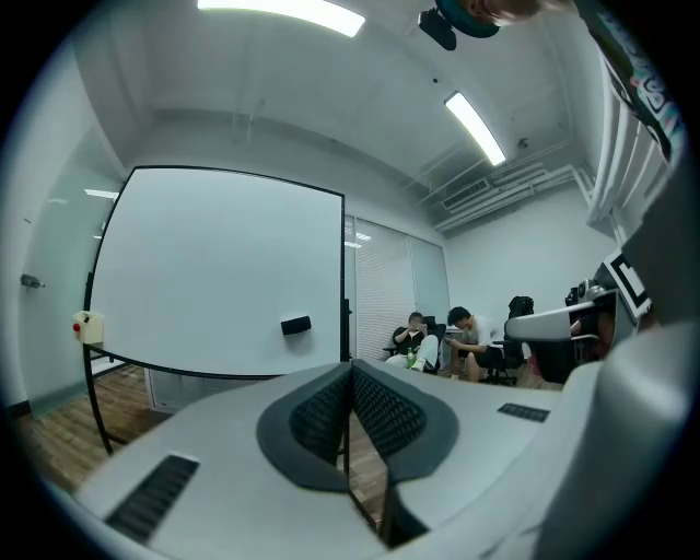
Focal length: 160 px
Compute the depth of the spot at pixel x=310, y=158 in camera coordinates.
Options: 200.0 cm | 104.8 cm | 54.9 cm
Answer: 200.0 cm
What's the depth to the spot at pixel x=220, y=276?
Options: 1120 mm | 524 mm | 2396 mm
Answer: 524 mm
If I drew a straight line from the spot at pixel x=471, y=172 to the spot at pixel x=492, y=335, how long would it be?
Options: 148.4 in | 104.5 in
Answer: 104.5 in
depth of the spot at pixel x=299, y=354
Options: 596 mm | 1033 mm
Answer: 596 mm
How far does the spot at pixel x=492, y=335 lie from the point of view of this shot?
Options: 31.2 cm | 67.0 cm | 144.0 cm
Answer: 144.0 cm
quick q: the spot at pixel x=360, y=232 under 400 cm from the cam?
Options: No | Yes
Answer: Yes
